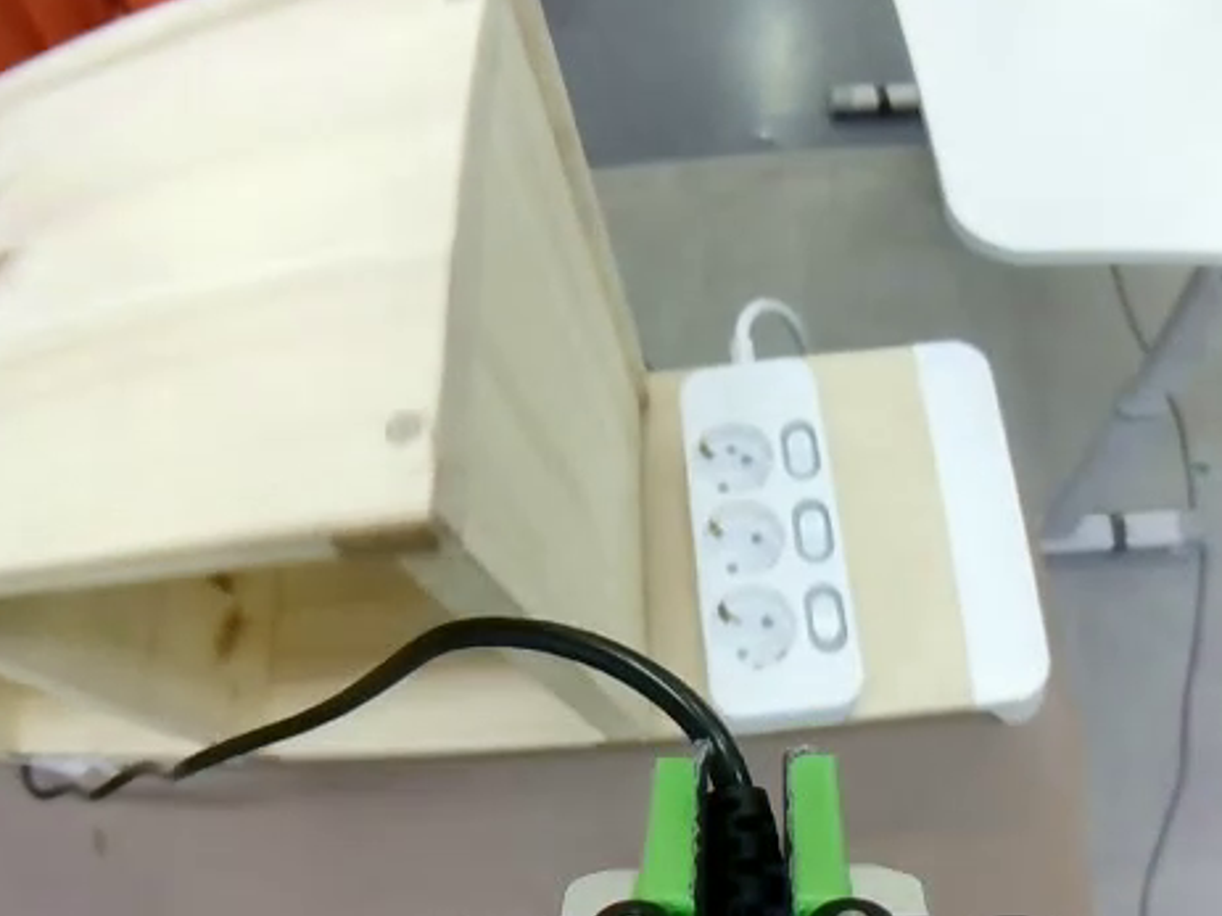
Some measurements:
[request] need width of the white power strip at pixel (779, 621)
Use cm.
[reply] 6.9
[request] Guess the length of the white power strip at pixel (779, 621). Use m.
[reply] 0.180
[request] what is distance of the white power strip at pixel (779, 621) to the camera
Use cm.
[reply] 42.6
